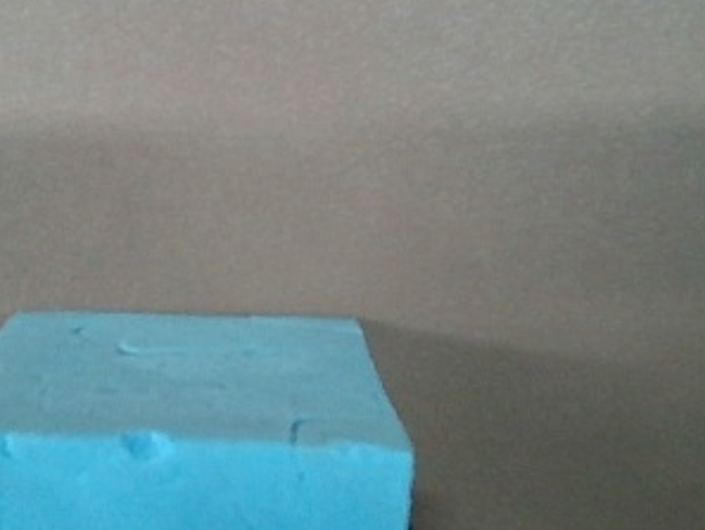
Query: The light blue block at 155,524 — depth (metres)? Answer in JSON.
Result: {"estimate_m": 0.11}
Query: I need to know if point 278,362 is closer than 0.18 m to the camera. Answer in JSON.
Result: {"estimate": true}
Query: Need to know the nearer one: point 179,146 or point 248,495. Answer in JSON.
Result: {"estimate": "point 248,495"}
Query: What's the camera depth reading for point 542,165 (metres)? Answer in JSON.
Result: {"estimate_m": 0.16}
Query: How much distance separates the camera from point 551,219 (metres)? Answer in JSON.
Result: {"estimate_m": 0.17}
